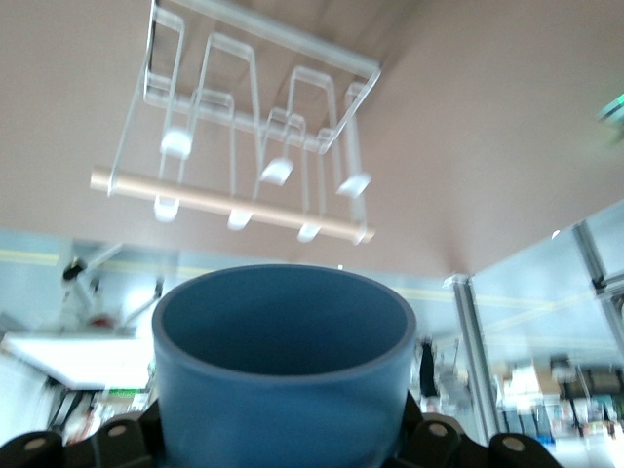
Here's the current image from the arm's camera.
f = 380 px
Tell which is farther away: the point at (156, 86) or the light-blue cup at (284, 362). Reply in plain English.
In this photo, of the point at (156, 86) and the light-blue cup at (284, 362), the more distant one is the point at (156, 86).

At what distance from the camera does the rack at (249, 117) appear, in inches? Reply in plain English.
Relative to the camera, the rack at (249, 117) sits at a depth of 18.0 in.

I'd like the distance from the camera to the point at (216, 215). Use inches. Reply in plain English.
From where the picture was taken, the point at (216, 215) is about 26.5 in away.

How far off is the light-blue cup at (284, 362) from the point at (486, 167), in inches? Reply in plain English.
The real-world distance between the point at (486, 167) and the light-blue cup at (284, 362) is approximately 20.7 in.

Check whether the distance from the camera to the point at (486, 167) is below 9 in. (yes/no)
no

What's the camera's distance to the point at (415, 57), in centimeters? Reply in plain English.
From the viewpoint of this photo, the point at (415, 57) is 39.4 cm away.

